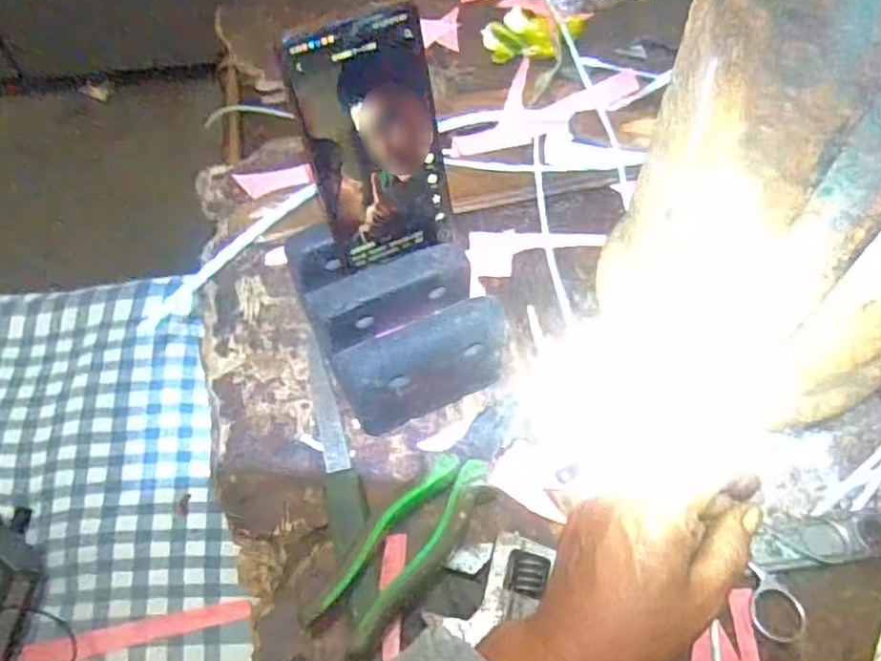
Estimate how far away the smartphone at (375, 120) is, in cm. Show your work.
Edge pixels: (342, 19), (412, 251)
Real size parallel to the image plane ≈ 13.9 cm
Apparent size = sqrt((412 - 342)^2 + (251 - 19)^2) = 242 px
Focal length ≈ 670 px
Depth = focal length * real size / apparent size = 670 * 13.9 / 242 = 38.5 cm
